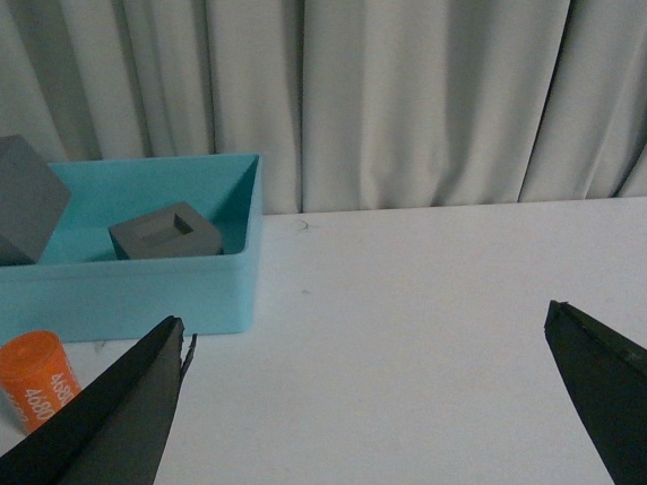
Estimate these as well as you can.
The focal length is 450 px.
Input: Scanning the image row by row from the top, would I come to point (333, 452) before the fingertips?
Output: No
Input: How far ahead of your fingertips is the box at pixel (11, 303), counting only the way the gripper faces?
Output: 24.4 cm
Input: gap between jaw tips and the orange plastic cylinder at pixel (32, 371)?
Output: 31.5 cm
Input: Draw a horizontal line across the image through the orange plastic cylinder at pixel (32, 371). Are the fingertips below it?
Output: No
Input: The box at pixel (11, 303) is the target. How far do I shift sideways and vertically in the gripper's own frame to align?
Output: Left: 28.8 cm, down: 20.7 cm
